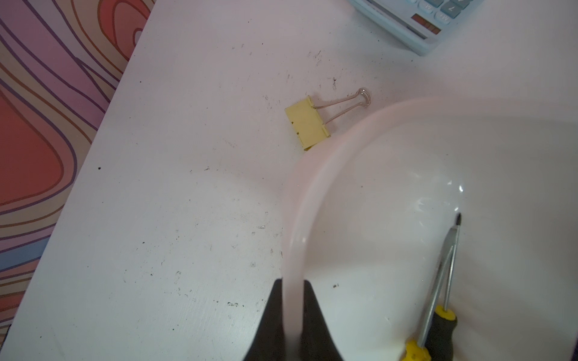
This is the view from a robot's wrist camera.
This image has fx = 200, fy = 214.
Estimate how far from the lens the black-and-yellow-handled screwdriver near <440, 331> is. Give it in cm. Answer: The depth is 16.8 cm.
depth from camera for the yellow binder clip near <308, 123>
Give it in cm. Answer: Around 21.9 cm.
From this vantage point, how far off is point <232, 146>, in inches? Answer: About 10.0 in from the camera.
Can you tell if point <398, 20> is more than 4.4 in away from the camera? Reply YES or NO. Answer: YES
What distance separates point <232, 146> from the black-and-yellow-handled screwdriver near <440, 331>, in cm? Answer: Best guess: 26.6 cm.
